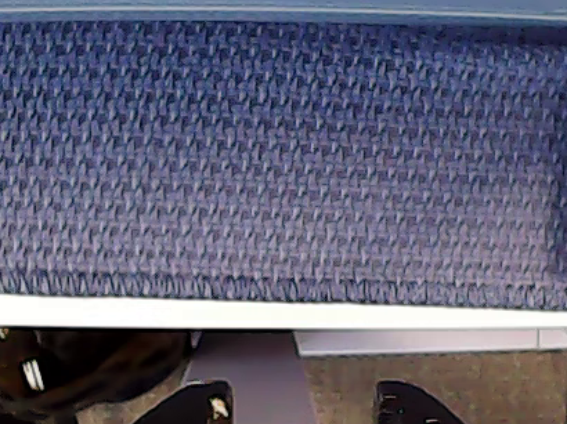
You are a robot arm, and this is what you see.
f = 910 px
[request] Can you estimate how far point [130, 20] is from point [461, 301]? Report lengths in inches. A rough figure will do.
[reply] 6
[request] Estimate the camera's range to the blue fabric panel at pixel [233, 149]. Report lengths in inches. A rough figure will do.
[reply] 12
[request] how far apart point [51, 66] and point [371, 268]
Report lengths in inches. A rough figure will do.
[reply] 5
